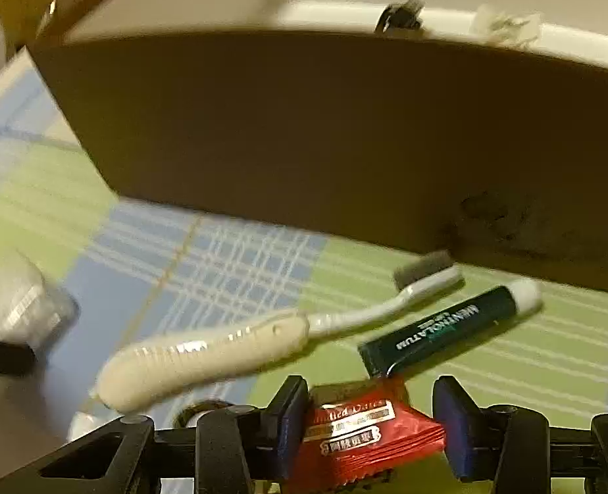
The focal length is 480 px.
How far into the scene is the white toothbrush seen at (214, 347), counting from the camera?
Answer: Depth: 21.2 cm.
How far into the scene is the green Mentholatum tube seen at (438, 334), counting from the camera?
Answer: Depth: 19.5 cm.
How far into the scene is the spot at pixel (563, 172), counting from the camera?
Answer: Depth: 15.7 cm.
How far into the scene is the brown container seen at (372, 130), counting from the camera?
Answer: Depth: 18.0 cm.
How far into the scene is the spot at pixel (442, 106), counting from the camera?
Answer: Depth: 15.7 cm.
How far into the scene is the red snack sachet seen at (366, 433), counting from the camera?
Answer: Depth: 12.0 cm.
